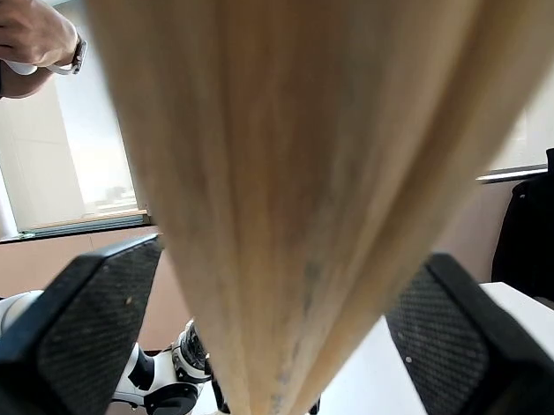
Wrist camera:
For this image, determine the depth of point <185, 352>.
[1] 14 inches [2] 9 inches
[1]
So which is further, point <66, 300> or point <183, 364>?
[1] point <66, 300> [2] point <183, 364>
[2]
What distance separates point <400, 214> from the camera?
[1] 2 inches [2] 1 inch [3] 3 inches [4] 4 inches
[3]
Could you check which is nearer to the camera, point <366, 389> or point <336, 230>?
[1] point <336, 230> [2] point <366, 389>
[1]
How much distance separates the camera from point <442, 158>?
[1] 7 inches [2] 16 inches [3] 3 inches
[3]
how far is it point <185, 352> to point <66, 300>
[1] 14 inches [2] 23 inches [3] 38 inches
[1]
